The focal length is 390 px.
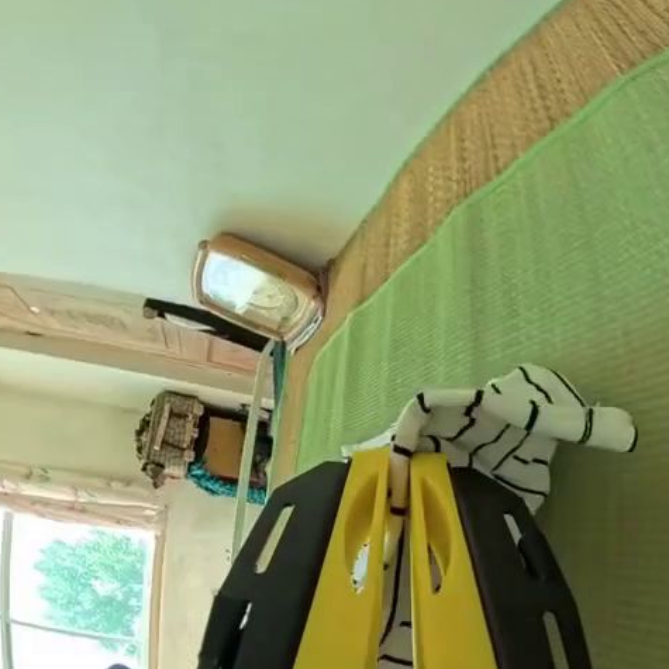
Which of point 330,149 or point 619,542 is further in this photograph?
point 330,149

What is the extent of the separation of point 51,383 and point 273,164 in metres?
2.723

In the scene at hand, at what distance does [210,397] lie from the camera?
2481 mm

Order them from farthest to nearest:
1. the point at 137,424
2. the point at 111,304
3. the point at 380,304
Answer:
the point at 137,424, the point at 111,304, the point at 380,304

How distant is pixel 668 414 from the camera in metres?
0.177

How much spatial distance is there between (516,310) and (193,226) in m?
0.896

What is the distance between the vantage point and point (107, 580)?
8.379 feet

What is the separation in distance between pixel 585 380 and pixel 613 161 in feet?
0.659

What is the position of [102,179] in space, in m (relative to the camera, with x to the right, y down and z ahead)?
(-0.542, -0.396, 0.854)

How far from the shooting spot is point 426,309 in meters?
0.516

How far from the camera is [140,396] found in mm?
2673

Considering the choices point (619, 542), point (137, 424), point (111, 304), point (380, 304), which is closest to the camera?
point (619, 542)

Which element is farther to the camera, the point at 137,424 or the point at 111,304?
the point at 137,424

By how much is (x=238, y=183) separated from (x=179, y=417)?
1883 mm

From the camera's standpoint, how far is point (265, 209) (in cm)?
93.7

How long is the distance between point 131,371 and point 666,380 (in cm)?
242.7

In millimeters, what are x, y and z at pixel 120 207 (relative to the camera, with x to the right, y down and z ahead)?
(-542, -352, 954)

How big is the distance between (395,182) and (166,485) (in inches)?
115.37

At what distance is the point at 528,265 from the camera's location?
1.148 feet

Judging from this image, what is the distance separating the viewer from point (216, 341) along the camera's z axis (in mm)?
1882

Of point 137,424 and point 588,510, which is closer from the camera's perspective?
point 588,510

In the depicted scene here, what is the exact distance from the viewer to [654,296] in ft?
0.700

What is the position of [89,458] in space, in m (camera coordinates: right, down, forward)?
(-1.978, 0.822, 2.742)
